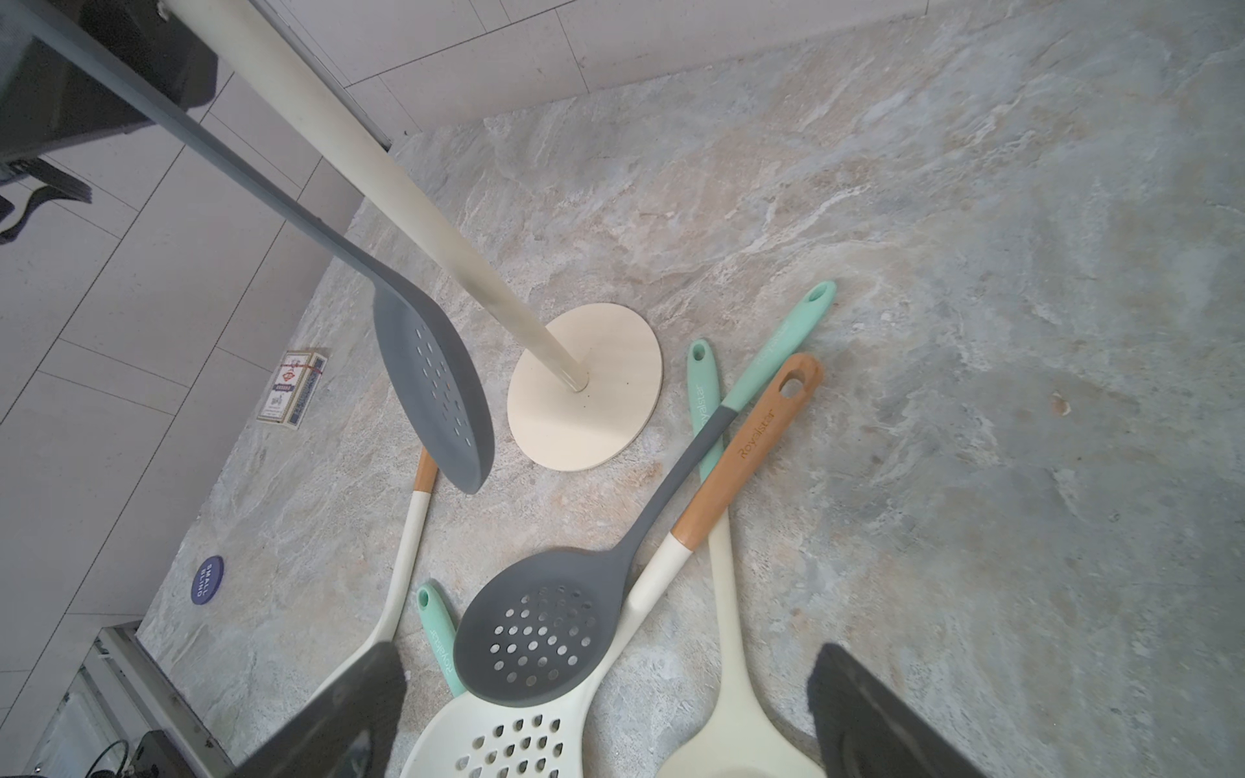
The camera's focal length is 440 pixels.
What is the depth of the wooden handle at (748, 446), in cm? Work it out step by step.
Actual size ≈ 12.7 cm
Edges: (680, 543), (813, 357)
Apparent size = √((813 - 680)² + (543 - 357)²) = 229 px
Distance = focal length × actual size / apparent size = 440 × 12.7 / 229 = 24.4 cm
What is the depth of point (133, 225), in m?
0.528
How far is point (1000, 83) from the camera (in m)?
0.305
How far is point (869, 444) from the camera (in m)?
0.262
